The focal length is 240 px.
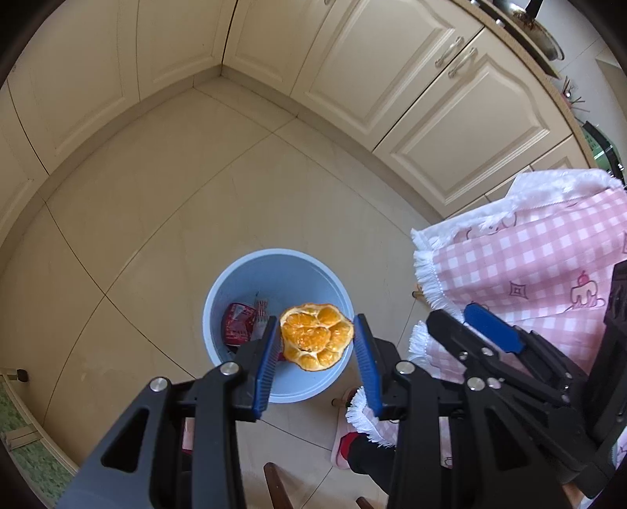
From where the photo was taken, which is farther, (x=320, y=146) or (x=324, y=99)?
(x=320, y=146)

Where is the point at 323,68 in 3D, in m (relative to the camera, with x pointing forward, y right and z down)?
(0.647, 0.026, -0.680)

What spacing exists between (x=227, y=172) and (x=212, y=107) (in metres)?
0.37

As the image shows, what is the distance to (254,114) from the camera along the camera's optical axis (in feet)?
2.68

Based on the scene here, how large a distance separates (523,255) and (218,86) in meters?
1.20

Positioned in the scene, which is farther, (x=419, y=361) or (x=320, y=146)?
(x=320, y=146)

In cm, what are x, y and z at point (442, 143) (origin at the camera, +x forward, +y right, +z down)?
(66.1, 42.4, -40.0)

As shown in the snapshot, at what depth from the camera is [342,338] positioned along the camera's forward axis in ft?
0.39

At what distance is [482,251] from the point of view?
0.743 feet

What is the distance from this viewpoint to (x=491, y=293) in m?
0.22

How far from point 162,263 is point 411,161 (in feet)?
2.87

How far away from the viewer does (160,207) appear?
1.890ft

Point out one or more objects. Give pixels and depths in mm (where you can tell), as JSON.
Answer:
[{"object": "light blue trash bin", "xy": [250, 269], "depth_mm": 403}, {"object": "orange peel", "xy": [315, 336], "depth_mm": 120}, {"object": "pink checked cloth", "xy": [540, 258]}]

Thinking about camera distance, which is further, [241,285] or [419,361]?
[241,285]

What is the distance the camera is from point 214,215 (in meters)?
0.63

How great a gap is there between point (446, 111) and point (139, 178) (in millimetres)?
978

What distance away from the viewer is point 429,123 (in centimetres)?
63.1

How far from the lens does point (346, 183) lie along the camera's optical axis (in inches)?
33.61
